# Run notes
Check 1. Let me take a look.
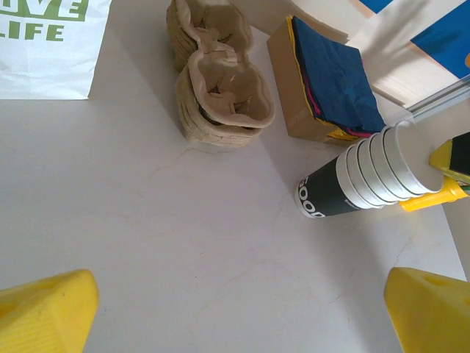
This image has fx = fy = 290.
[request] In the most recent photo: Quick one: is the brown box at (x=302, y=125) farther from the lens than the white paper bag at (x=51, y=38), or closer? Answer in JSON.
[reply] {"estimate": "farther"}
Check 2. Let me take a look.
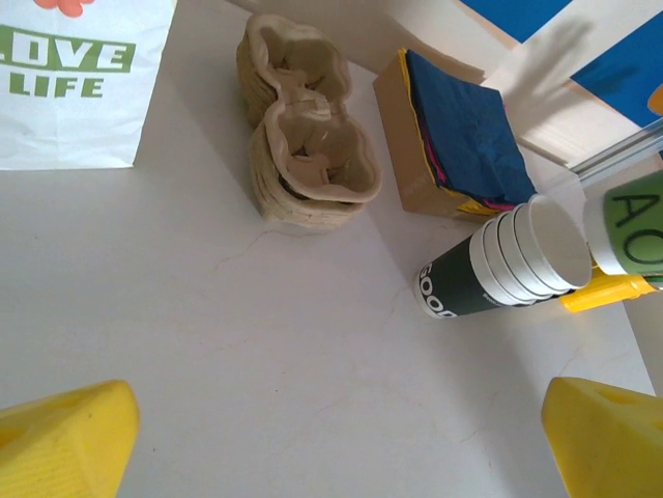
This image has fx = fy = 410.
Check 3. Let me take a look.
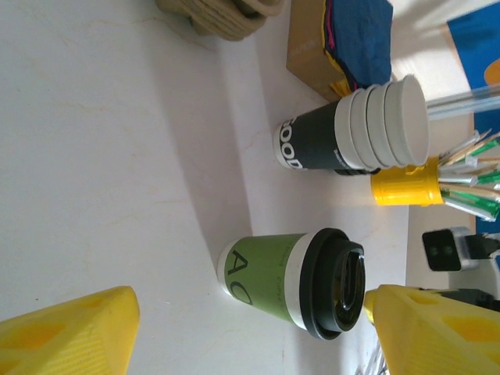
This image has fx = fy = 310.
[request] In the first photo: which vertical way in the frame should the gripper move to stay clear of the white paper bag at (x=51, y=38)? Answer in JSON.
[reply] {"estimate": "down"}
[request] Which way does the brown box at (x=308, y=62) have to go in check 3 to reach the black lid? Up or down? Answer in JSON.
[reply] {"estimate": "down"}
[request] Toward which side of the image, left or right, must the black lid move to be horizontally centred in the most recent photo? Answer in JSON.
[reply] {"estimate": "left"}
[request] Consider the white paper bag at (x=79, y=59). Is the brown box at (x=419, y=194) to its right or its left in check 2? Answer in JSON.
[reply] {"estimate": "right"}
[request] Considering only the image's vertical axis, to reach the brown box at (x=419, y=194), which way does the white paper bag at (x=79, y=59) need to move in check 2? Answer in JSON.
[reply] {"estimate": "down"}
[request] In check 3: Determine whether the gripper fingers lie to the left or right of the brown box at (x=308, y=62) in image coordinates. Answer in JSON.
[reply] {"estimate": "left"}
